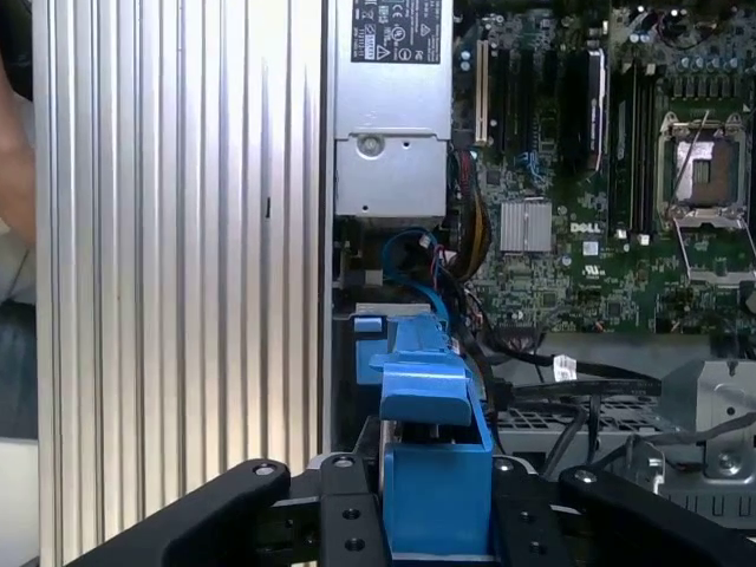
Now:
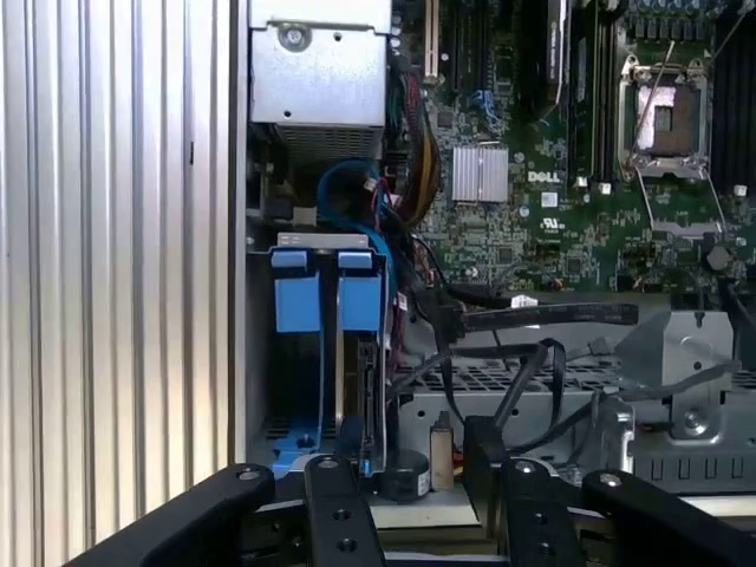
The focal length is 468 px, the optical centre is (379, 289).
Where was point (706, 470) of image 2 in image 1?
[740, 508]
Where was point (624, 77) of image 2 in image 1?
[663, 133]
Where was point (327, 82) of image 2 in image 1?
[398, 180]
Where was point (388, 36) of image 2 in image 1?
[448, 141]
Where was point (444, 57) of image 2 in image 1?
[493, 123]
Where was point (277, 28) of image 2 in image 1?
[356, 138]
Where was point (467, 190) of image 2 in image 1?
[513, 242]
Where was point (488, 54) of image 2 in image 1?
[533, 118]
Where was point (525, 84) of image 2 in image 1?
[567, 147]
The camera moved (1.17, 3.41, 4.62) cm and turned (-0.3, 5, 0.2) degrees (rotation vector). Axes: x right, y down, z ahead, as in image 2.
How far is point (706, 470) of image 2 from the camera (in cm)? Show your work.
Match in image 1: (740, 508)
Lens distortion: small
With the camera's turn undone = (740, 508) rotated by (0.3, -5, -0.2) degrees = (679, 491)
Parallax in x = 679 - 706 = -27 px
Pixels from centre = 679 - 379 = 300 px
Depth = (focal length * move right - pixels from centre * move ahead) / parallax = (468 * 1.17 - 300 * 4.62) / (-27) = (547.56 - 1386) / (-27) = -838.44 / (-27) = 31.1 cm
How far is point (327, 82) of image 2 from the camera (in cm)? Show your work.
Match in image 1: (398, 180)
Lens distortion: small
With the camera's turn undone = (398, 180) rotated by (0.3, -5, -0.2) degrees = (357, 177)
Parallax in y = 177 - 82 = 95 px
Pixels from centre = 177 - 289 = -112 px
Depth = (focal length * move down - pixels from centre * move ahead) / parallax = (468 * 3.41 - (-112) * 4.62) / 95 = (1595.88 - (-517.44)) / 95 = 2113.32 / 95 = 22.2 cm
